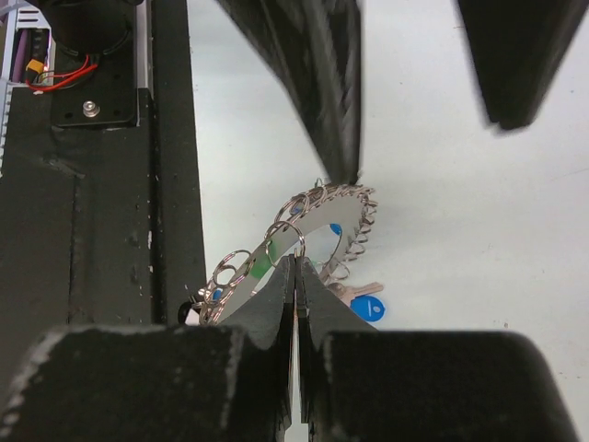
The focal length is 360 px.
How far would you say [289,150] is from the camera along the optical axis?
34.2cm

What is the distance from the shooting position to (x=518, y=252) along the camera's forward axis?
0.334m

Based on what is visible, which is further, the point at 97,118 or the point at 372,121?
the point at 372,121

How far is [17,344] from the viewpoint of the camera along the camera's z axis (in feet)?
0.853

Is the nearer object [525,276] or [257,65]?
[525,276]

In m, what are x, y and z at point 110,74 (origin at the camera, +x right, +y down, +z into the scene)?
(-0.178, -0.141, 0.337)

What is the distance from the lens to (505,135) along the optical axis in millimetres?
377

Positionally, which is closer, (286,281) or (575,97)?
(286,281)

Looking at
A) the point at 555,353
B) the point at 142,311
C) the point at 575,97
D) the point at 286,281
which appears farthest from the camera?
the point at 575,97

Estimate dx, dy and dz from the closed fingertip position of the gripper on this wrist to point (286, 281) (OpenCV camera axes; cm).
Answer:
(-0.3, 0.1, -3.7)

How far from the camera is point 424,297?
12.20 inches

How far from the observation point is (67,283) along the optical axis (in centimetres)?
27.7

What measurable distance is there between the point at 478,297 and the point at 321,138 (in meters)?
0.288

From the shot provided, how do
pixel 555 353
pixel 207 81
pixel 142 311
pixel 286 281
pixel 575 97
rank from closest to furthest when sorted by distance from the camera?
pixel 286 281 < pixel 142 311 < pixel 555 353 < pixel 207 81 < pixel 575 97

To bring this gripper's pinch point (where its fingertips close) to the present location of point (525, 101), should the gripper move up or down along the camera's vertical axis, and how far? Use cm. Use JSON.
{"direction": "up", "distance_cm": 4.7}

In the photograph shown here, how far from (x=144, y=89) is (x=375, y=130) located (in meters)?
0.227

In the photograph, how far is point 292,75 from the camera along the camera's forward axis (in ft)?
0.269

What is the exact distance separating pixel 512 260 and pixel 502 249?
0.013 m

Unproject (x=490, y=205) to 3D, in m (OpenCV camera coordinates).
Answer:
(0.187, -0.017, 0.347)

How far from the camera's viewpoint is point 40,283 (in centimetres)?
27.5

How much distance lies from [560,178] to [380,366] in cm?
43.0

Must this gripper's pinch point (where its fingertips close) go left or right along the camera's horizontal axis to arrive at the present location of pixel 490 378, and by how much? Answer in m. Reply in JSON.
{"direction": "right", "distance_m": 0.018}

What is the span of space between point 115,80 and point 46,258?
0.173 meters

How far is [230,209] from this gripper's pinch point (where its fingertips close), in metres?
0.180

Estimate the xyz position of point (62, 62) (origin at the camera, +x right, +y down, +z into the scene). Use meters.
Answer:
(-0.223, -0.152, 0.335)

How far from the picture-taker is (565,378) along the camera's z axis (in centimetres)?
30.0

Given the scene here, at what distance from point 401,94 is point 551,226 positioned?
7.83 inches
